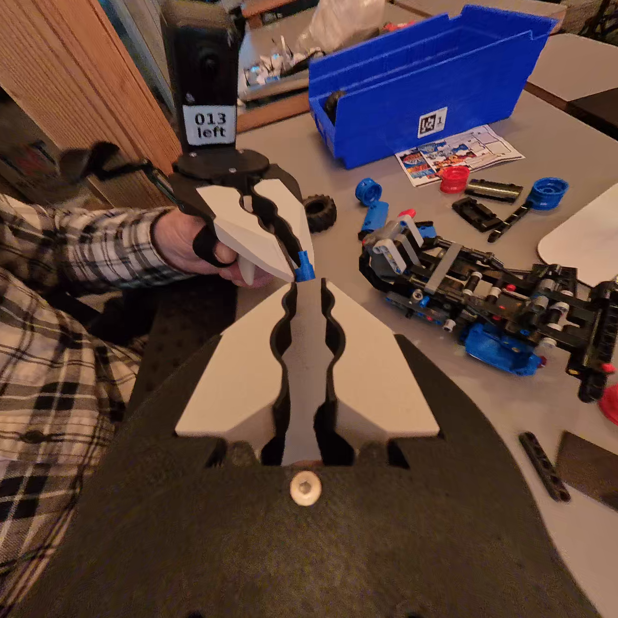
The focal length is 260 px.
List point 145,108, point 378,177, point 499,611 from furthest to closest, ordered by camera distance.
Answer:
point 145,108 → point 378,177 → point 499,611

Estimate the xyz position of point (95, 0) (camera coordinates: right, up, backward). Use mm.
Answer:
(-395, 572, -480)

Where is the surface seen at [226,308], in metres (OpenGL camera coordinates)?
(-0.096, 0.001, -0.301)

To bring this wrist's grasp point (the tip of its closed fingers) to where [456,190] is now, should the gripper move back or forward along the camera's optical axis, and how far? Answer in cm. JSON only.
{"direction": "forward", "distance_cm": 18.2}

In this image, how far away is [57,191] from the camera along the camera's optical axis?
2.326 meters

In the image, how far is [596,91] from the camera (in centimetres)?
39.2

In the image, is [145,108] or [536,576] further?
[145,108]

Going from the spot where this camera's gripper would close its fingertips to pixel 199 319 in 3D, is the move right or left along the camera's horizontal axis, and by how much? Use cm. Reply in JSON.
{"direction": "left", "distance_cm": 12.3}

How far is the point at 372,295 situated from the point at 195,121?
0.717 ft

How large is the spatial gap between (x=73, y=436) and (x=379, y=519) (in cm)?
27.4

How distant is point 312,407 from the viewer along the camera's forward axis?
0.746 feet

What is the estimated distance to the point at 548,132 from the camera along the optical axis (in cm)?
36.5

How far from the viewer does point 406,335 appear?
0.245 meters

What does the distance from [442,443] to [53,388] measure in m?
0.294

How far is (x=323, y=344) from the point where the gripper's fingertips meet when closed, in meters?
0.120

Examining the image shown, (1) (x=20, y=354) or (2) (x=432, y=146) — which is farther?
(2) (x=432, y=146)

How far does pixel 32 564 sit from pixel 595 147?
2.237 feet

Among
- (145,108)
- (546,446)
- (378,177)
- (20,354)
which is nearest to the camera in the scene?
(546,446)

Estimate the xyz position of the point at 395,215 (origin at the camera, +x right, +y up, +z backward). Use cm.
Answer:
(11.4, 12.3, -34.1)

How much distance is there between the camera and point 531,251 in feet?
0.868

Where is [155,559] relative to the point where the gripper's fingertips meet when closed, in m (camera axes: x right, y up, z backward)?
(-0.025, -0.054, 0.112)

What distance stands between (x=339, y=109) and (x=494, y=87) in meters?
0.226

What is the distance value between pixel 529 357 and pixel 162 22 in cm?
32.2

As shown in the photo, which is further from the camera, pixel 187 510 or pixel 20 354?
pixel 20 354

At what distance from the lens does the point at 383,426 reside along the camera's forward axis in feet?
0.211

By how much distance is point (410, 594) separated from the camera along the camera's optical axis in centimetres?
3.8

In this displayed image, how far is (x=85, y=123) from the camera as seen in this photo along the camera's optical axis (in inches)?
19.95
